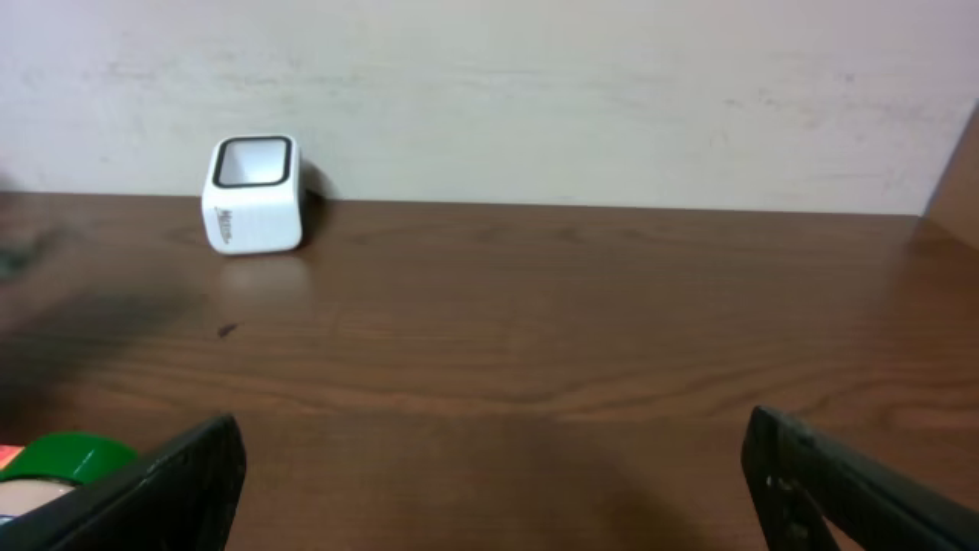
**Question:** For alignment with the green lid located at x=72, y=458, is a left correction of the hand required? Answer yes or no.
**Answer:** yes

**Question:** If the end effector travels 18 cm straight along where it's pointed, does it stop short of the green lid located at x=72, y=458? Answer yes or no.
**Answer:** no

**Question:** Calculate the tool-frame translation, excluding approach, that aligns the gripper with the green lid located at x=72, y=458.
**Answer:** left 17.6 cm; down 8.7 cm

